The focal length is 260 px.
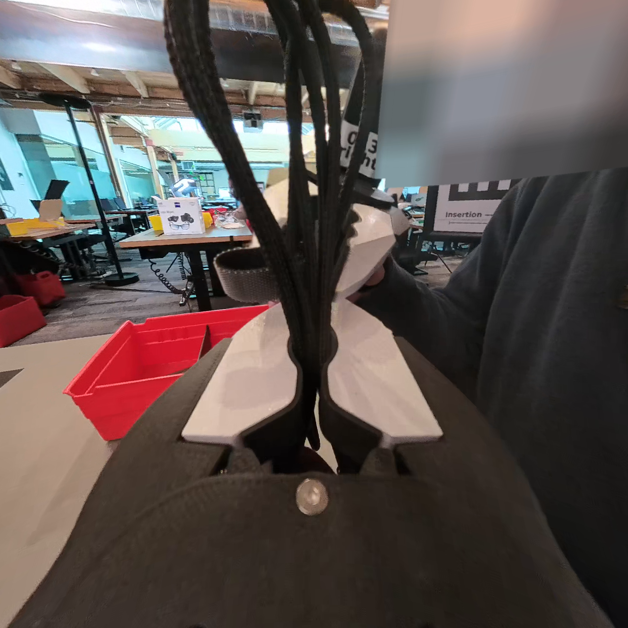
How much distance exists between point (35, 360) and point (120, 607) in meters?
0.788

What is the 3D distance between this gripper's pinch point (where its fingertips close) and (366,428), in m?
0.088

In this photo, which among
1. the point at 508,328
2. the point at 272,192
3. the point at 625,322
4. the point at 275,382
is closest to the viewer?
the point at 275,382

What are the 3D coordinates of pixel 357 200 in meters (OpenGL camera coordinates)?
(0.029, 0.076, -0.177)

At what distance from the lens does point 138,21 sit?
9.362ft

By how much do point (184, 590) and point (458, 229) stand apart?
2.393ft

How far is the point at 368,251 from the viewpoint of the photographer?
0.118 m

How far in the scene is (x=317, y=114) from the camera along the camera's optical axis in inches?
2.76

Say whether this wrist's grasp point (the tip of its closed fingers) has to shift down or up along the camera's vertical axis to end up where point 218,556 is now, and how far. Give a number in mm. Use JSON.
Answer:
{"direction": "down", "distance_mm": 49}

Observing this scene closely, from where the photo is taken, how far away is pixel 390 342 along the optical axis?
0.091 meters

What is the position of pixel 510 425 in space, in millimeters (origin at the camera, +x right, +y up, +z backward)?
(191, -108, -256)

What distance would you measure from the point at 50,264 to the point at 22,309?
40.85 inches

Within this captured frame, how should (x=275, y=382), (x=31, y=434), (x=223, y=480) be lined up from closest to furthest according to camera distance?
(x=223, y=480) < (x=275, y=382) < (x=31, y=434)

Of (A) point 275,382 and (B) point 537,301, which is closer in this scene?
(A) point 275,382

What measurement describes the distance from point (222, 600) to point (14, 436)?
1.894 feet

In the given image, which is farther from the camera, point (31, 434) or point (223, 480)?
point (31, 434)

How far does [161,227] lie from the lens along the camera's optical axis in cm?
197.0

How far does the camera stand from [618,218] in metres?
0.211

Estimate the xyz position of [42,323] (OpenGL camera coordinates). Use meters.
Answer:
(-2.329, -0.083, -2.256)

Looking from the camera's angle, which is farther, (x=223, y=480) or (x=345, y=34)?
(x=345, y=34)

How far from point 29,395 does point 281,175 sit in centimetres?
61.7

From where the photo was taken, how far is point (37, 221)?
2714mm

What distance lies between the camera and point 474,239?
613 millimetres

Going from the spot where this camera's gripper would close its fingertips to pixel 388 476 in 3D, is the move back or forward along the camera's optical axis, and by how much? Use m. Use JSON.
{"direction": "back", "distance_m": 0.091}

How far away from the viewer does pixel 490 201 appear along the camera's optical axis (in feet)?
1.875

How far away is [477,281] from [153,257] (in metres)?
1.880

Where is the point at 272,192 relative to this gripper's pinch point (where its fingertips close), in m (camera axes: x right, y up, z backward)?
(-0.021, 0.052, 0.007)
